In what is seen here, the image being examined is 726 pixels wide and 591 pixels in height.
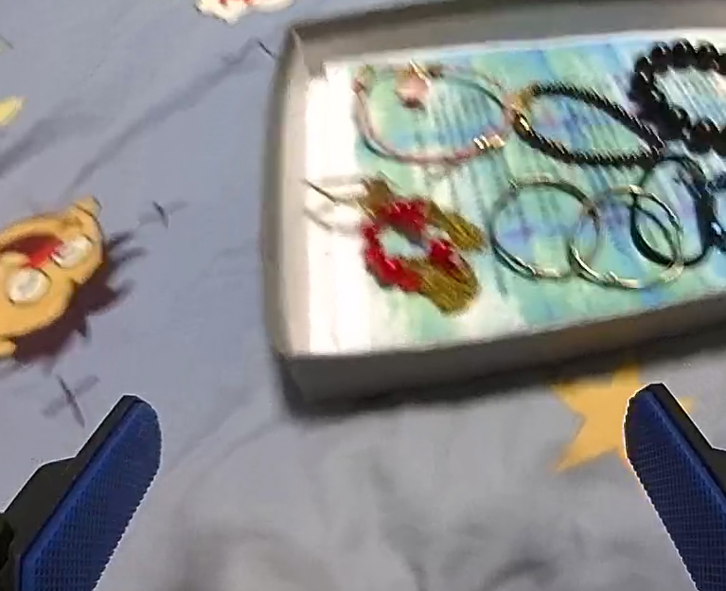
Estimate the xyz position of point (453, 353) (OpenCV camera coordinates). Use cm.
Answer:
(2.7, 1.7, 17.0)

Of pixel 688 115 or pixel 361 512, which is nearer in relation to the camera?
pixel 361 512

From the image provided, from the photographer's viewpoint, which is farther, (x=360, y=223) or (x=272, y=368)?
(x=360, y=223)

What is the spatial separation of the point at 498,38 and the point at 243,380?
0.22 m

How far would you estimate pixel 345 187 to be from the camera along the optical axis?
0.814ft

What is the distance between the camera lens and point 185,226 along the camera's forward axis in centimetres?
24.6

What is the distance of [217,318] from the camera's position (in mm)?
219

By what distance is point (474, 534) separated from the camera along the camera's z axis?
6.81 inches

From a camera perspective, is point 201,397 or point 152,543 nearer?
point 152,543

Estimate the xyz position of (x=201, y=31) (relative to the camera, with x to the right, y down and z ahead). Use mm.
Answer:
(-103, -161, 327)

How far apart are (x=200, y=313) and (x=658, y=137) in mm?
217

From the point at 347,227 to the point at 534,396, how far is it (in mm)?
101

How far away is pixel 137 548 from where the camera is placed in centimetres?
17.3

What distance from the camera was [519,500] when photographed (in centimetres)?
17.6

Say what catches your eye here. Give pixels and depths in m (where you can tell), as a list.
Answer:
- shallow grey tray (610, 337): 0.175 m
- black bead bracelet (703, 98)

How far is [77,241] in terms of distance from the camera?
249 mm

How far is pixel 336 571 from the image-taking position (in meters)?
0.17

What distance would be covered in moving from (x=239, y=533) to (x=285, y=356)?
0.205ft
